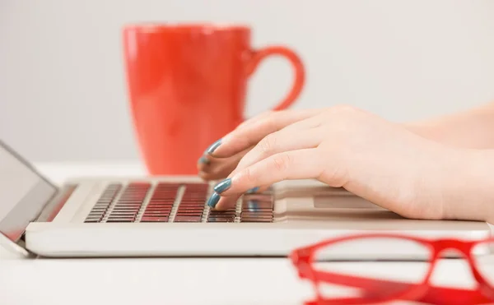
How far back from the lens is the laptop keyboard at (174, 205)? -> roughly 629 millimetres
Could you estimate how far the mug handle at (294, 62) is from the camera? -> roughly 793 millimetres
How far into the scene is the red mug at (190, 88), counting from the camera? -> roughly 756 millimetres
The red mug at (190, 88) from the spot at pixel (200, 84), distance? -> roughly 7 millimetres
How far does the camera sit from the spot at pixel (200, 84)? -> roughly 756 millimetres
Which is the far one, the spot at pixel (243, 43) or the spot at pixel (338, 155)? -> the spot at pixel (243, 43)
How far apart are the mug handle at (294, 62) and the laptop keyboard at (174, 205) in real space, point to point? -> roughly 202 millimetres
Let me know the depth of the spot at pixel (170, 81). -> roughly 756 millimetres
